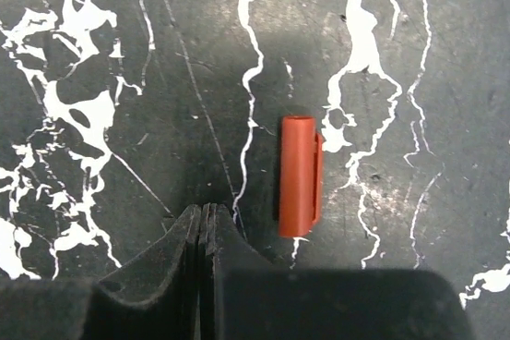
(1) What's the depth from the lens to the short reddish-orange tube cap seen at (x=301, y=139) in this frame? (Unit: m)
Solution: 0.133 meters
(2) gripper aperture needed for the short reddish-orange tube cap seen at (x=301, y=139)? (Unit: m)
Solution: 0.015 meters
